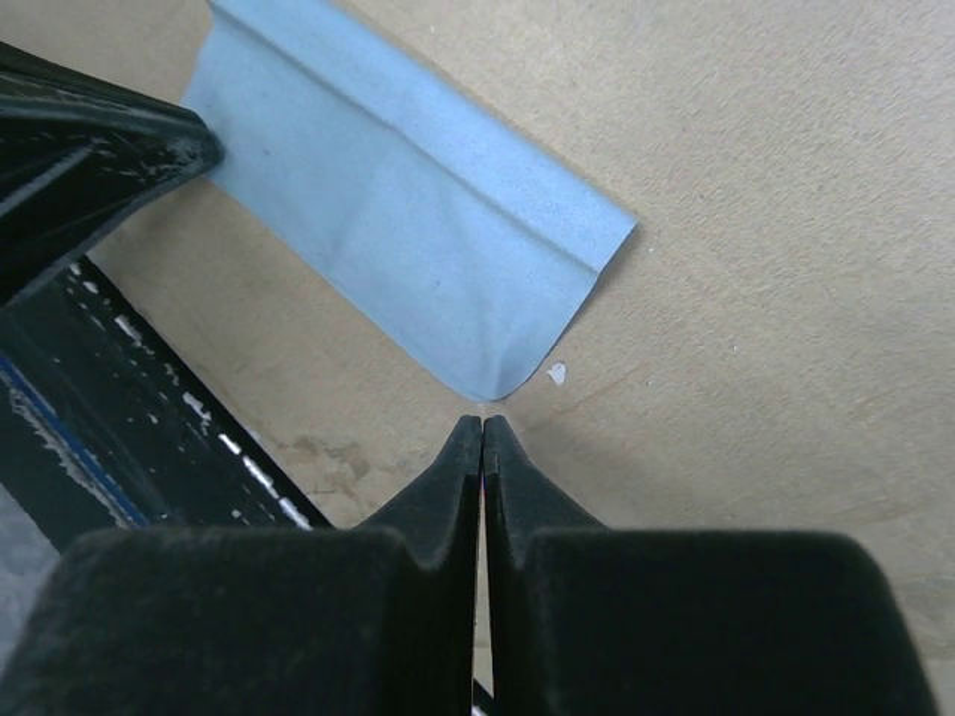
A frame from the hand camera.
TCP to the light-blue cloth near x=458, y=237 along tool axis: 4.7 cm.
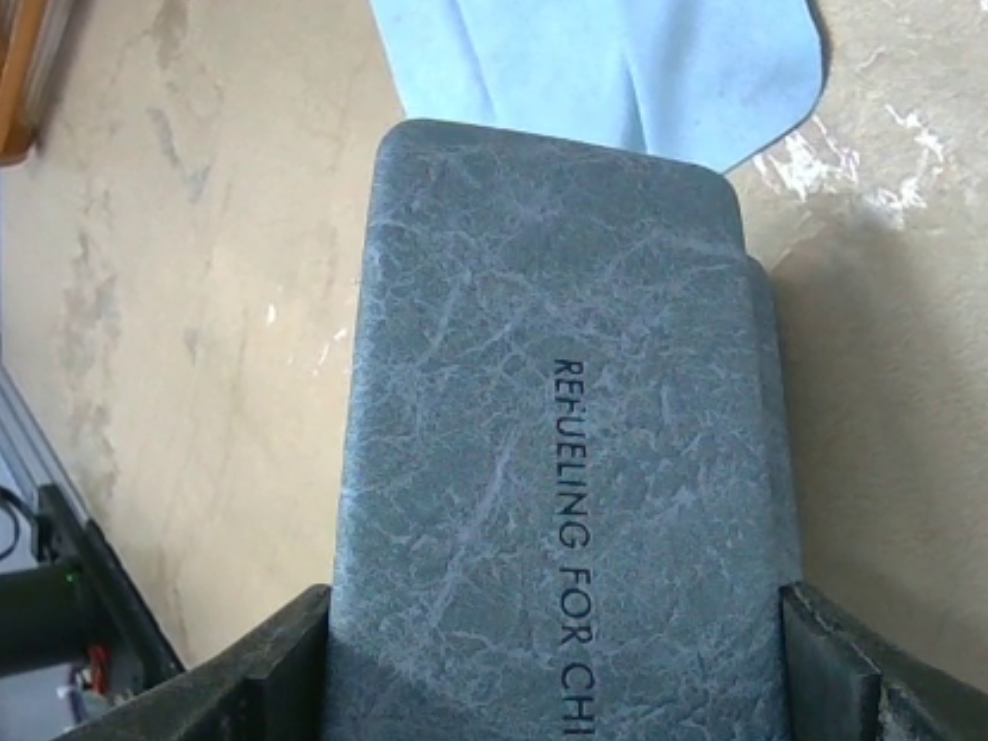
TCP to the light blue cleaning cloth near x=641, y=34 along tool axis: 13.9 cm.
